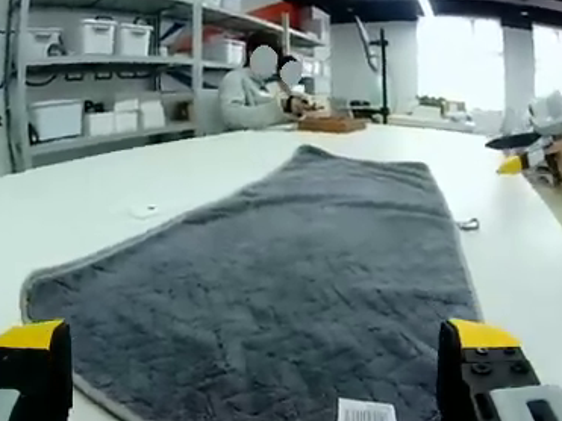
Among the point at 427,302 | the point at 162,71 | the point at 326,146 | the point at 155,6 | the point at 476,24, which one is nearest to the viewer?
the point at 427,302

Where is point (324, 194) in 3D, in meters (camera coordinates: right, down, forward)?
(0.066, -0.023, 0.479)

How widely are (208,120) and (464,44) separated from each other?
598.8 centimetres

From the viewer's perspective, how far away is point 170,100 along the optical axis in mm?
2933

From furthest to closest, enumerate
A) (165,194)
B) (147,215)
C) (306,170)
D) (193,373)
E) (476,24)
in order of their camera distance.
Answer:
(476,24) > (306,170) > (165,194) > (147,215) > (193,373)

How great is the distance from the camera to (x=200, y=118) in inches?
71.35

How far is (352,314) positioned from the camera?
217mm

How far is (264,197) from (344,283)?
0.23m

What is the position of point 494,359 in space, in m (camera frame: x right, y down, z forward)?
(0.068, 0.048, 0.077)

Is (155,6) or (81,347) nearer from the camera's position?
(81,347)

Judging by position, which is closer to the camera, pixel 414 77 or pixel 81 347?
pixel 81 347

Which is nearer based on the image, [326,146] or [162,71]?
[326,146]

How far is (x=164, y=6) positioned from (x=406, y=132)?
7.630 ft

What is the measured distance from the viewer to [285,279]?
0.26 meters

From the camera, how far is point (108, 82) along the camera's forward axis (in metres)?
2.39

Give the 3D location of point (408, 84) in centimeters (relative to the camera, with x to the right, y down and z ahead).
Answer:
(269.1, -254.3, 592.5)

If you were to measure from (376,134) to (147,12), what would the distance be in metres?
2.52

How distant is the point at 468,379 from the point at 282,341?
0.438 feet

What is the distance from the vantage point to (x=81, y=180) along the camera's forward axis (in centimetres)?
60.4

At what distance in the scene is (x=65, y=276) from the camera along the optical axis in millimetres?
210

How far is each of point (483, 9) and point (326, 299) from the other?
6.75 m

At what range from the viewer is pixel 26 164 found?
1.48 m

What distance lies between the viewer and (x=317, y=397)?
0.15 metres
